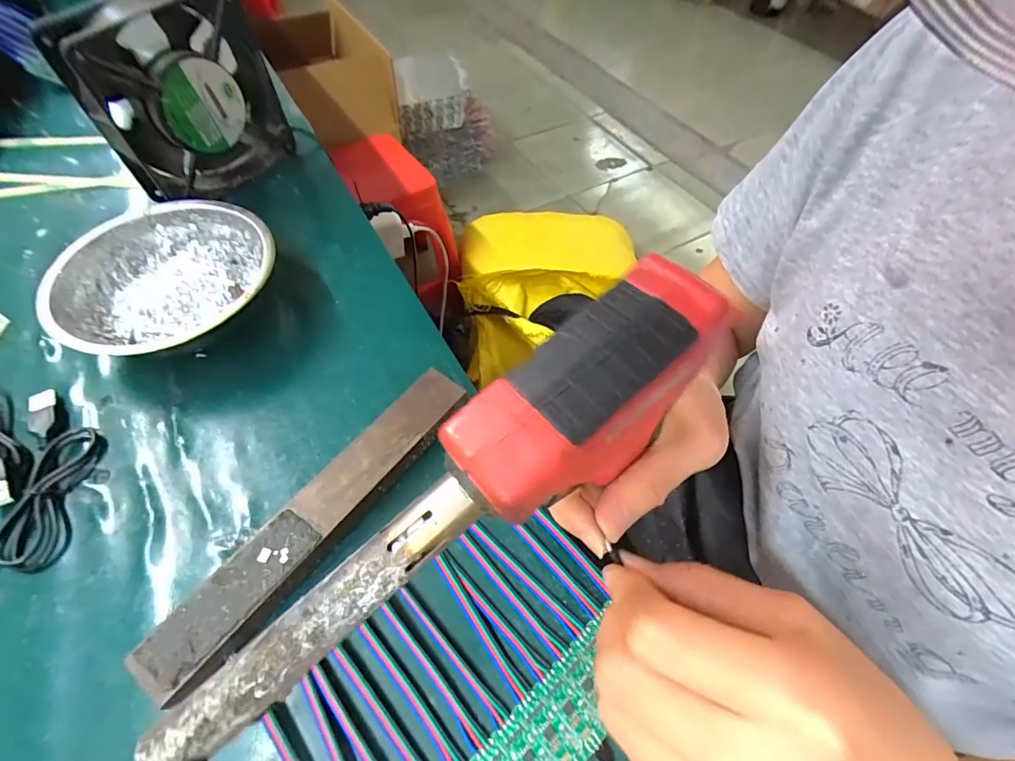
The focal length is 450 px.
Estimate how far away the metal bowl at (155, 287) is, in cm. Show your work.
Edges: (36, 315), (275, 244)
Actual span ~ 17.1 cm
Span in the image = sqrt((275 - 36)**2 + (315 - 244)**2) = 249 px
Distance = focal length * actual span / span in the image = 450 * 17.1 / 249 = 30.9 cm
